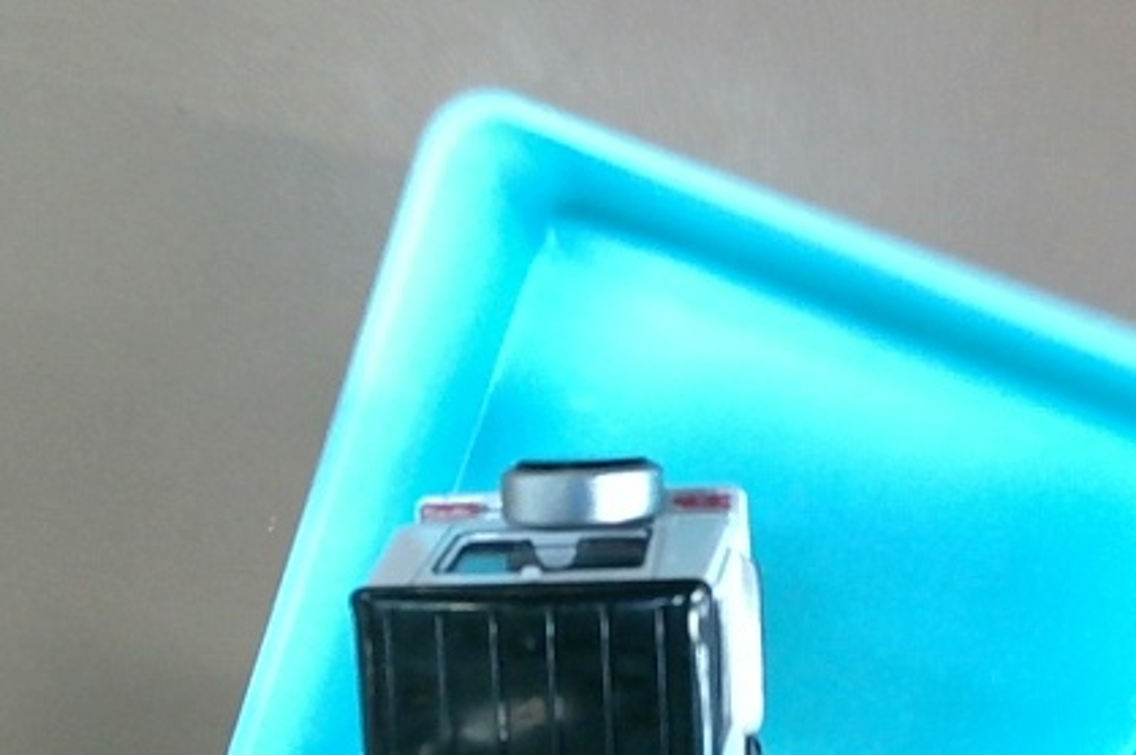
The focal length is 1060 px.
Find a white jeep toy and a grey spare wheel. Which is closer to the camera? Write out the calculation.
White jeep toy: at (599, 683), depth ~ 12.2 cm
Grey spare wheel: at (582, 490), depth ~ 14.4 cm
Comparison: 12.2 < 14.4
Answer: white jeep toy
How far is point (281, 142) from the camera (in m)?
0.300
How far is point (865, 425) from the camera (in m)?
0.302
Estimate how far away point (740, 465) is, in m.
0.305
